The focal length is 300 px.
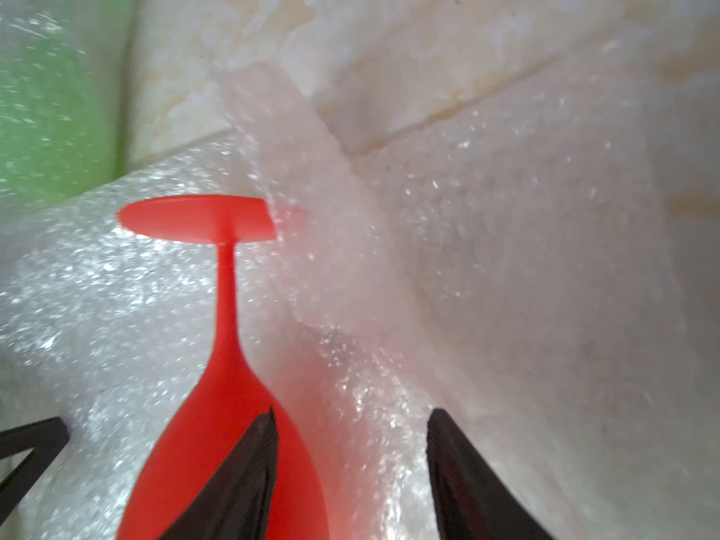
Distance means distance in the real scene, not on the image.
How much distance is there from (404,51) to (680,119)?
0.12 metres

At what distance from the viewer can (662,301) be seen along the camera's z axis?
0.12 metres

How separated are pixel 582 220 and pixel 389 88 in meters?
0.11

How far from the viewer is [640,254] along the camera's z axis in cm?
12.3

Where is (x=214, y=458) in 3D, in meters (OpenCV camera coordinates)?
(-0.044, 0.053, 0.090)

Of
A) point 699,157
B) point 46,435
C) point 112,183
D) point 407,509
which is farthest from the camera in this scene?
point 112,183

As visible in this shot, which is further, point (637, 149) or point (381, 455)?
point (381, 455)

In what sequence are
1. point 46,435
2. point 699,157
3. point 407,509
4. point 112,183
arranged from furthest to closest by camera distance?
point 112,183 > point 46,435 > point 407,509 > point 699,157

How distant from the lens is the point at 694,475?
11.5cm

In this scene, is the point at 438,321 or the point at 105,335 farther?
the point at 105,335

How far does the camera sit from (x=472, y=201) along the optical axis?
0.14 m

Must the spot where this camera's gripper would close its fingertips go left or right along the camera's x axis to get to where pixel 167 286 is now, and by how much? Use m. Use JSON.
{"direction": "left", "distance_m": 0.119}

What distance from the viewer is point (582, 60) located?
0.13 metres

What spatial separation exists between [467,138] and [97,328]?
10.04 inches

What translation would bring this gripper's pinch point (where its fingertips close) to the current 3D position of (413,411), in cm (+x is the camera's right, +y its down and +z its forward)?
(3.0, 1.5, 5.4)

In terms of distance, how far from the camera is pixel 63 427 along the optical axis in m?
0.18

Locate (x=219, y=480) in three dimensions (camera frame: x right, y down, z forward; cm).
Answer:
(-3.2, 4.4, 6.7)

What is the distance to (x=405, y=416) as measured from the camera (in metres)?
0.15

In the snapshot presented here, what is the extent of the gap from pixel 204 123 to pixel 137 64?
0.346ft

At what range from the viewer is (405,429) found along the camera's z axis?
151 mm

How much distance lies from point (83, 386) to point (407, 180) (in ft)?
0.82

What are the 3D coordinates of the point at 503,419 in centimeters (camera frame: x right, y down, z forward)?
(6.3, 6.1, 13.7)

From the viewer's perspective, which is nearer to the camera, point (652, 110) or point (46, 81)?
point (652, 110)

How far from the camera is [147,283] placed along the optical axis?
0.19 m

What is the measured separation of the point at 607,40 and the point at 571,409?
14.3 cm

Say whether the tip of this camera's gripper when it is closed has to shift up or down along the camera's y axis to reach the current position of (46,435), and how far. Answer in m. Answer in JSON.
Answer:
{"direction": "down", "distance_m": 0.046}

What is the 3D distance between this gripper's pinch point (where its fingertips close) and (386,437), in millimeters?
67
